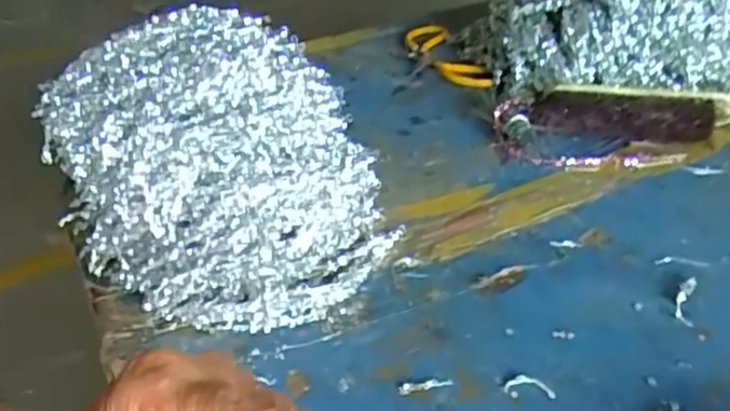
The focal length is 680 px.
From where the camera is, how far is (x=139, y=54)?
0.508 metres

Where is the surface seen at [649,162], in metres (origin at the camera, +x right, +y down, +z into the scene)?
(0.276, -0.042, 0.675)

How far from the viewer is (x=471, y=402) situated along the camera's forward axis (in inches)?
17.27

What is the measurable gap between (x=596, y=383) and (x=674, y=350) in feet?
0.220

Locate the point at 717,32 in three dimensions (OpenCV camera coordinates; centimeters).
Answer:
(38.0, -18.6, 75.5)

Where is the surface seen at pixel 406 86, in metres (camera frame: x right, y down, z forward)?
(0.049, -0.142, 0.821)

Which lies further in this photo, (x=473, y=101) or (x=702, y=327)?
(x=473, y=101)

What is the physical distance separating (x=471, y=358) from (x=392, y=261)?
0.119 metres

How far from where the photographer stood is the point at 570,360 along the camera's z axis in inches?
18.22

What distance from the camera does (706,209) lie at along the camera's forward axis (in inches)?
23.66

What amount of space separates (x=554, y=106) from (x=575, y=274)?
226mm

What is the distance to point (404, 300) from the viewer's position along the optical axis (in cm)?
51.3

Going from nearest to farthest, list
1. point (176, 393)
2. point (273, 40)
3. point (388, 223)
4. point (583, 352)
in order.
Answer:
point (176, 393) → point (583, 352) → point (273, 40) → point (388, 223)

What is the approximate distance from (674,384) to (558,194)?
22.0 cm

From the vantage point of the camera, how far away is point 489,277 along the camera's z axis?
537 mm

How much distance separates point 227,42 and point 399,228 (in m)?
0.204

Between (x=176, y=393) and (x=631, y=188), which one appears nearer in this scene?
(x=176, y=393)

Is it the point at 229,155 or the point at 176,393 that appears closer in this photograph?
the point at 176,393

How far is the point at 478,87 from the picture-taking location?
80.7cm

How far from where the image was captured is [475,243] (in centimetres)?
57.6

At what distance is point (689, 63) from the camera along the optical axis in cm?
74.4

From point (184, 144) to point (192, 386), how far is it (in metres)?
0.314

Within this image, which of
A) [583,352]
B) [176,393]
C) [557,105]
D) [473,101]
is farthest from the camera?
[473,101]
